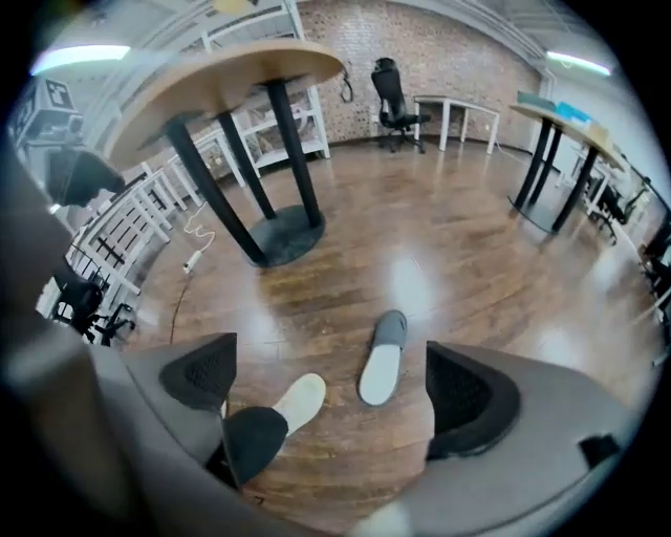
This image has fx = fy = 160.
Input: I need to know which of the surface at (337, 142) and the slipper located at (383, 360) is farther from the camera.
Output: the surface at (337, 142)
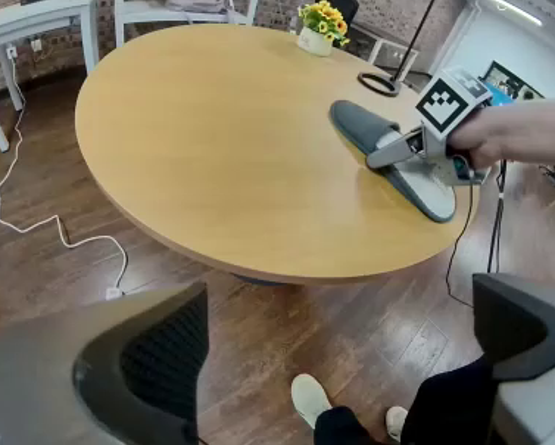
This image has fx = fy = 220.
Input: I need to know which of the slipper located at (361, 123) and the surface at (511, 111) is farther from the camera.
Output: the slipper located at (361, 123)
